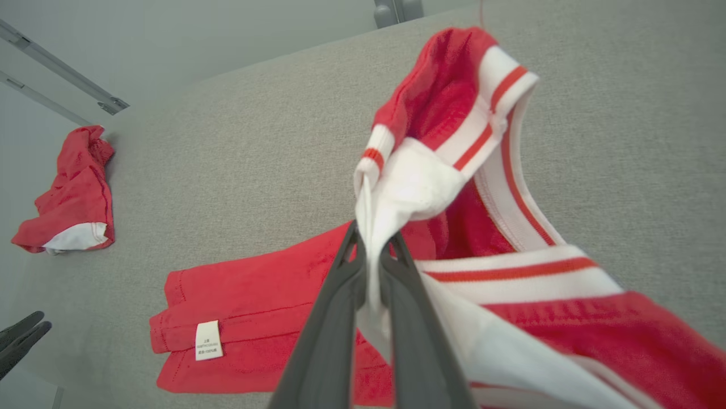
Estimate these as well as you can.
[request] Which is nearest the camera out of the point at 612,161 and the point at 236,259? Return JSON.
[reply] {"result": "point at 612,161"}
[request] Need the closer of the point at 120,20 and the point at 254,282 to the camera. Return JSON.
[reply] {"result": "point at 254,282"}
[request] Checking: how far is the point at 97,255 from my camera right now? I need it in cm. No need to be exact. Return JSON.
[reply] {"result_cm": 38}
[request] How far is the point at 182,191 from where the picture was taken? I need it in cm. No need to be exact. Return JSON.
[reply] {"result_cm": 36}
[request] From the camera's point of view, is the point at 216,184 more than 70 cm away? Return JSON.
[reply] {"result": false}
